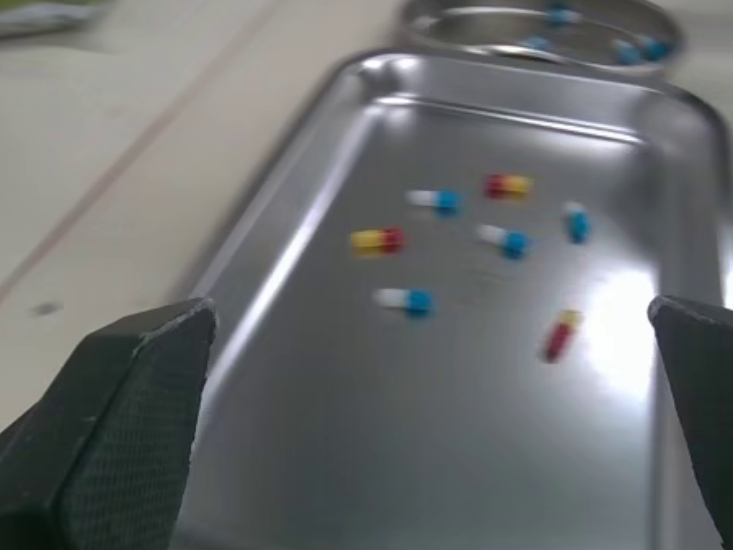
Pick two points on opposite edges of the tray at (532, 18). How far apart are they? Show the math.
Actual size ≈ 17.6 cm
Opposite edges: (405, 1), (683, 40)
Size in pixels = √((683 - 405)² + (40 - 1)²) = 281 px
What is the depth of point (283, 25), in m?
0.442
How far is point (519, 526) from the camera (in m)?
0.203
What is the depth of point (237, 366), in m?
0.246
